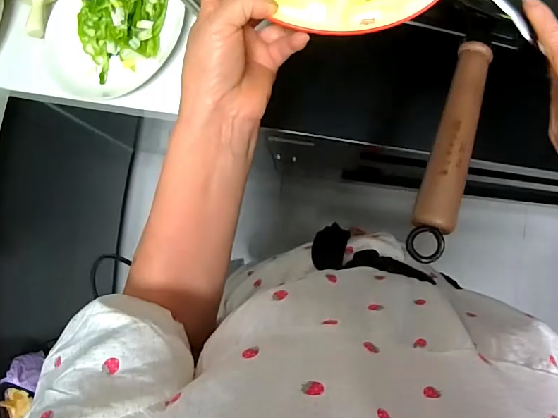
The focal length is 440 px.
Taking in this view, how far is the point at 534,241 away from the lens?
123.9cm

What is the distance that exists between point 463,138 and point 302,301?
0.523 ft

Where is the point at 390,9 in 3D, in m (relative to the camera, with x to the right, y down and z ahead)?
(0.074, -0.138, 0.272)

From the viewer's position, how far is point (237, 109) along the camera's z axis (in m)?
0.268

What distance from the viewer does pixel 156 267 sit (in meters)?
0.290

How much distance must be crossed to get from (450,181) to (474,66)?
0.099 m

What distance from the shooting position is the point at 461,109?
28.8 cm

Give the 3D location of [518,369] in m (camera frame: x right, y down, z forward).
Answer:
(0.127, 0.096, 0.205)

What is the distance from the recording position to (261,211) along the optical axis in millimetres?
1204

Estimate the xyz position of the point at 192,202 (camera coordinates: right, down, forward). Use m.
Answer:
(-0.057, -0.003, 0.282)

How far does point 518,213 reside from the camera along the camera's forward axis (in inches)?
49.77

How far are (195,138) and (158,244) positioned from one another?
0.252 ft

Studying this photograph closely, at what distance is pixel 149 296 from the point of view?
0.293m

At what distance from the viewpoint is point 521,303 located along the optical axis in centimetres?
122.0

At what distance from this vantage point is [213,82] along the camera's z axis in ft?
0.841
